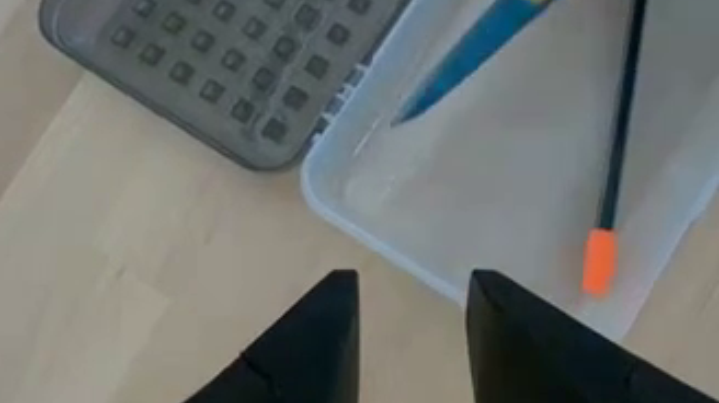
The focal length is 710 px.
<question>Guess how far the surface at (204, 132) is from the lens. No need to be exact. Answer in a sentence.</question>
<answer>By my estimate, the surface at (204, 132) is 31cm from the camera.</answer>
<question>Quick one: depth of the surface at (240, 75)? No need to be exact. Answer in a sentence.</question>
<answer>The picture puts the surface at (240, 75) at a depth of 31cm.</answer>
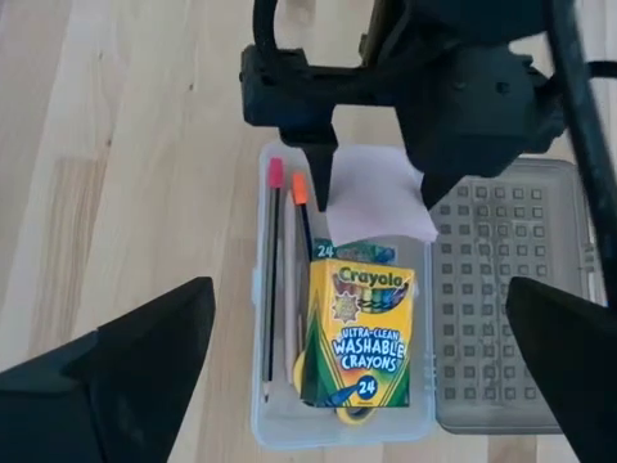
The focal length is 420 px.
<question>Guess how far the surface at (196, 77) is from the lens. No need to be exact. Answer in a sentence.</question>
<answer>By my estimate, the surface at (196, 77) is 33cm from the camera.</answer>
<question>Quick one: depth of the surface at (121, 149)? No need to be exact. Answer in a sentence.</question>
<answer>The picture puts the surface at (121, 149) at a depth of 31cm.</answer>
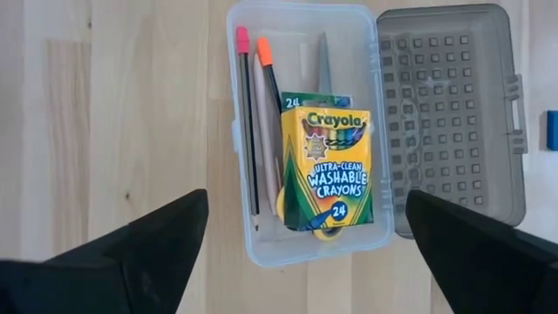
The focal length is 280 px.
<question>Guess how far the crayon box at (325, 166) is from the lens. No need to be exact. Answer in a sentence.</question>
<answer>By my estimate, the crayon box at (325, 166) is 22cm from the camera.</answer>
<question>Quick one: depth of the surface at (167, 279)? No need to be exact. Answer in a sentence.</question>
<answer>The picture puts the surface at (167, 279) at a depth of 8cm.</answer>
